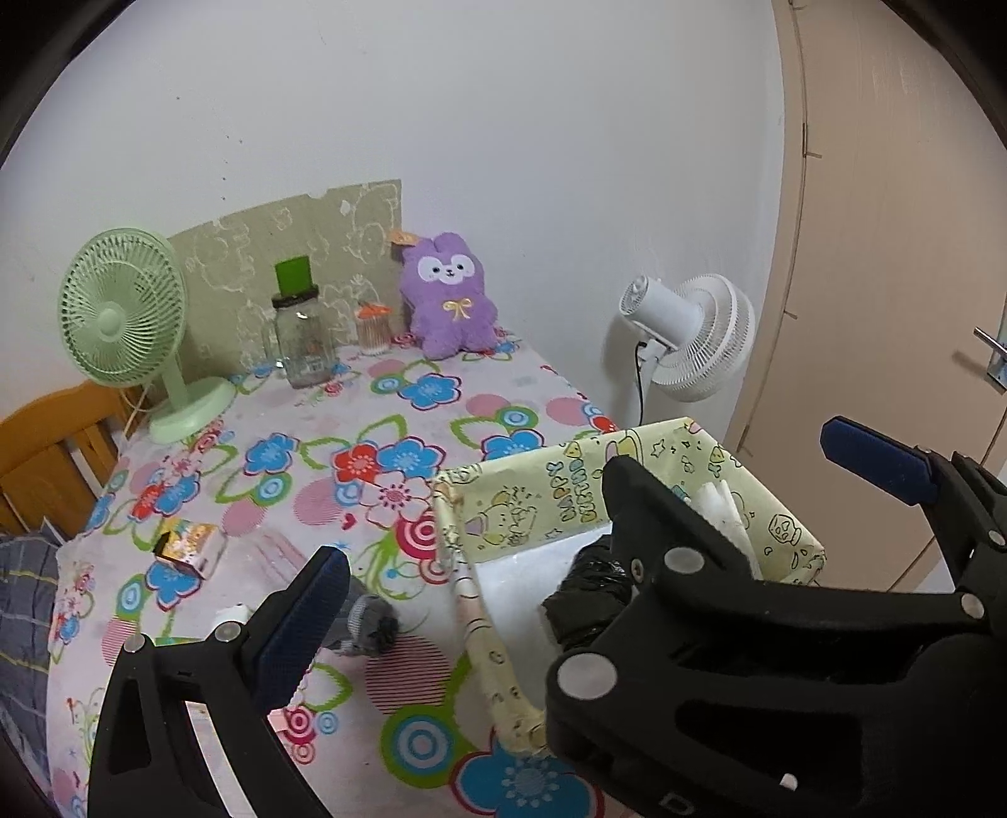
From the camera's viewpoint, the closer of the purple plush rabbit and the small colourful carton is the small colourful carton.
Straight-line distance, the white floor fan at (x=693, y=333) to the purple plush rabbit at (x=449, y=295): 476 millimetres.
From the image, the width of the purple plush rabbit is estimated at 122 millimetres.
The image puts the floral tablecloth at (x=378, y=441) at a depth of 411 millimetres.
